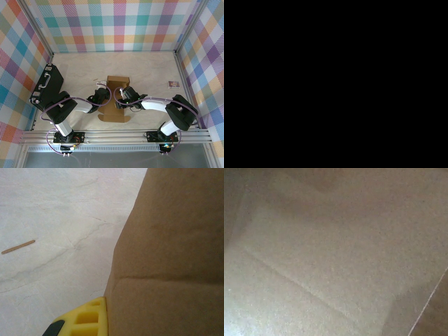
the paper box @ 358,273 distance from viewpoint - 100 millimeters.
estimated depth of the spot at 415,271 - 90 millimeters.
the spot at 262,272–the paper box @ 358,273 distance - 45 millimeters.
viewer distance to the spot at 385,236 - 95 millimeters.
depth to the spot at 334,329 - 105 millimeters.
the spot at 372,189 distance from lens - 97 millimeters.
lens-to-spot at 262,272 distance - 123 millimeters.
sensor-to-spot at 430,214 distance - 87 millimeters.
